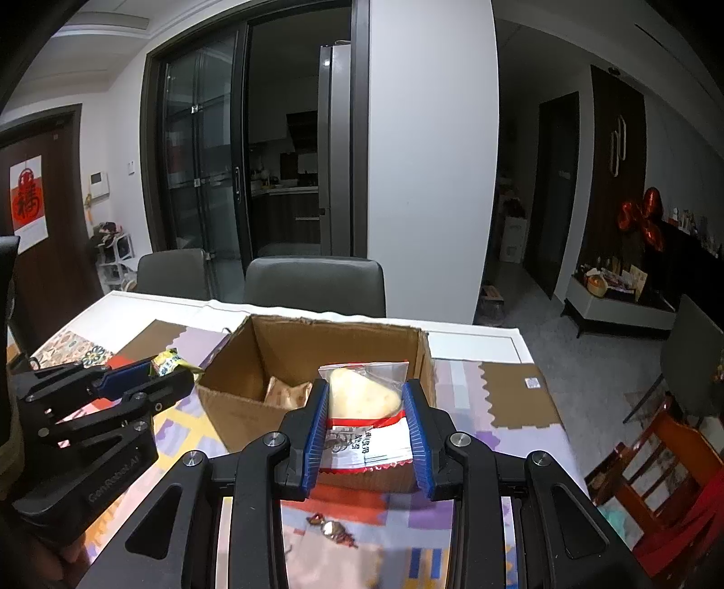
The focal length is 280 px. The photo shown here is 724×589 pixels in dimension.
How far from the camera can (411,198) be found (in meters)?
1.21

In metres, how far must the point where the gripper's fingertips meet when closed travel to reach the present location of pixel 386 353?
0.23

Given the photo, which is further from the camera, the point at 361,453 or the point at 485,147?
the point at 485,147

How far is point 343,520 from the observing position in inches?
10.09

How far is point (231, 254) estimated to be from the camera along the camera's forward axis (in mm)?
1658

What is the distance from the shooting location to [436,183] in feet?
3.79

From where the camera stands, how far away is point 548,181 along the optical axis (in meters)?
2.36

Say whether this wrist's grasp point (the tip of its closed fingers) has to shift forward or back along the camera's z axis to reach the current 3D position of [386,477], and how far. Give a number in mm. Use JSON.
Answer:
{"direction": "forward", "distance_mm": 133}

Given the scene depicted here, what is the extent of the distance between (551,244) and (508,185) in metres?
1.32

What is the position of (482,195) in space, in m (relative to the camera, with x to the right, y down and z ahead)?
(0.539, -0.543, 1.142)

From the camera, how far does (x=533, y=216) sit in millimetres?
2732

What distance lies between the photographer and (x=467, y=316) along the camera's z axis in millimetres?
1463

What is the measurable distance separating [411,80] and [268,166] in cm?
307.8

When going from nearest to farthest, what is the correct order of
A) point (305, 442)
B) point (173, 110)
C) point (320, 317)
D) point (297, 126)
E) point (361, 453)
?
point (305, 442), point (361, 453), point (320, 317), point (173, 110), point (297, 126)

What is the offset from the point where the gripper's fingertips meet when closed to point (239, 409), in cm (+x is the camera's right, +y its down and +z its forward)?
(-12.2, 5.6, 10.5)

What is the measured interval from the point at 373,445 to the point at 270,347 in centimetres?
31.3

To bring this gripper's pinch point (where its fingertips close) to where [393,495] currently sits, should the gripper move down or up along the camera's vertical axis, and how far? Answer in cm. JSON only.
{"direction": "down", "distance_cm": 18.7}

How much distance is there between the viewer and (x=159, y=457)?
29.0 cm

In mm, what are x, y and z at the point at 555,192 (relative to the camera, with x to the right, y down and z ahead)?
(1965, -1241, 2219)

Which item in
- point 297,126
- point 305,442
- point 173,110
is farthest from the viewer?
point 297,126

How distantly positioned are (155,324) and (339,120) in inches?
49.78

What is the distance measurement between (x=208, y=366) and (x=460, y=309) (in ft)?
4.49

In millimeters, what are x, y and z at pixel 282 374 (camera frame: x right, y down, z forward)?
(-126, 95, 401)

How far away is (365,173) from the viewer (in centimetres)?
118.5

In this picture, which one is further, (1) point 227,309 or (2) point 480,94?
(2) point 480,94

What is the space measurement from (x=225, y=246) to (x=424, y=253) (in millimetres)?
1260
